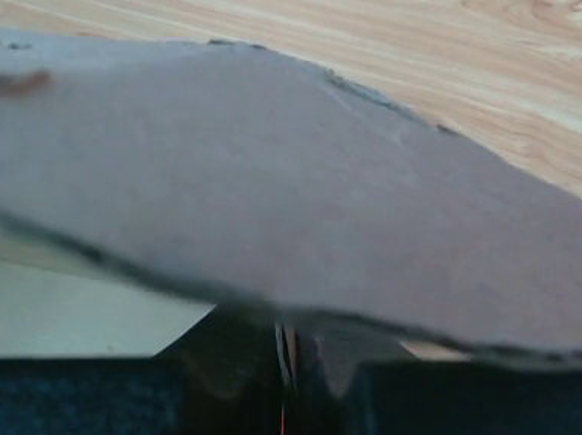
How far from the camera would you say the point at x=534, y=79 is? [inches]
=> 13 in
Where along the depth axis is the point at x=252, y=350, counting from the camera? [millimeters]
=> 83 mm
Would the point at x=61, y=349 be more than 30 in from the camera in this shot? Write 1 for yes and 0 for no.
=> 0
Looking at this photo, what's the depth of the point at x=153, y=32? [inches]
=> 15 in
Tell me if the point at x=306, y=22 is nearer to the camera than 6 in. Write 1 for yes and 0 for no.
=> 0
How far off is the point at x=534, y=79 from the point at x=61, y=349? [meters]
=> 0.30 m
